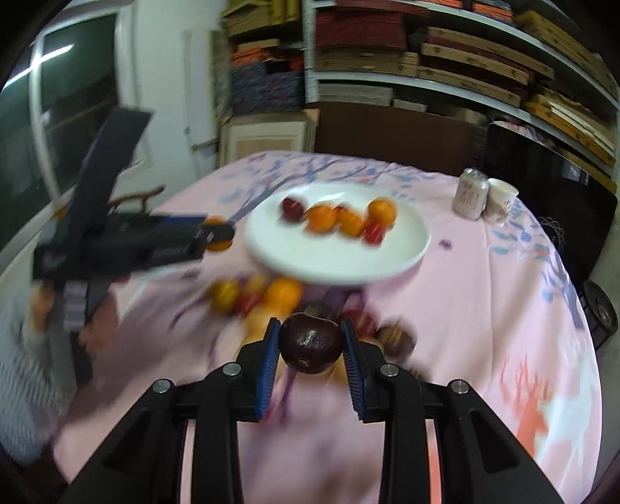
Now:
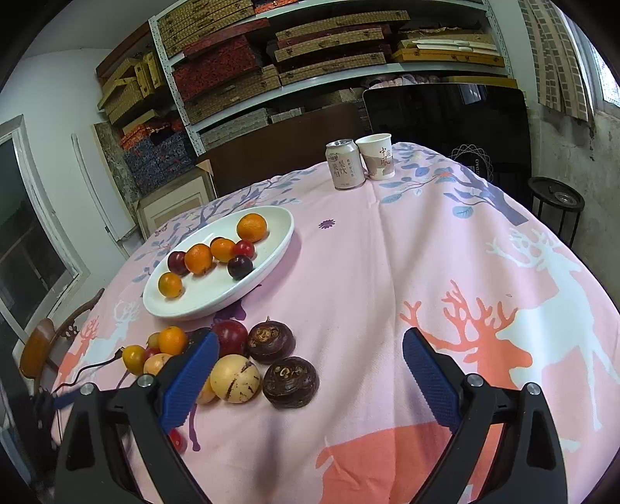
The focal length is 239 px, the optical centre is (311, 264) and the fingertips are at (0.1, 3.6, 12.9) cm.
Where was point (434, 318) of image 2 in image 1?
[510, 374]
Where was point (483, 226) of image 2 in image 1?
[557, 318]
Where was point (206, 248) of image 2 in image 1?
[330, 212]
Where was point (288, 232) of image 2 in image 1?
[427, 242]
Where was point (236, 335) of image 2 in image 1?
[367, 327]
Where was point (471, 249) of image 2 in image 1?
[544, 331]
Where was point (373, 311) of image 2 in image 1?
[476, 347]
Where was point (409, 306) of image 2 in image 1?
[503, 358]
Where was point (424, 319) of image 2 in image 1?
[506, 372]
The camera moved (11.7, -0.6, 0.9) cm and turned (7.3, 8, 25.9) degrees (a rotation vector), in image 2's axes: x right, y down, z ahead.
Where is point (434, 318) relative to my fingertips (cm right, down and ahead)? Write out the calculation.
Same point in image 1: (510, 374)
Lens distortion: too large to triangulate
Estimated depth ≈ 16.7 cm
Right of the camera ≈ 9.7 cm
Down from the camera ≈ 4.2 cm
From the fingertips = (right, down, depth) - fingertips = (9.7, 4.2, 16.7) - (0.1, 3.6, 12.9) = (9.6, 0.6, 3.8) cm
Between the fingers? no
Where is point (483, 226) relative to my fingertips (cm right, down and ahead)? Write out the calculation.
Same point in image 1: (557, 318)
Lens distortion: too large to triangulate
Estimated depth ≈ 23.1 cm
Right of the camera ≈ 20.8 cm
Down from the camera ≈ -4.6 cm
From the fingertips = (right, down, depth) - fingertips = (20.8, -4.6, 23.1) - (0.1, 3.6, 12.9) = (20.7, -8.2, 10.2) cm
Between the fingers? no
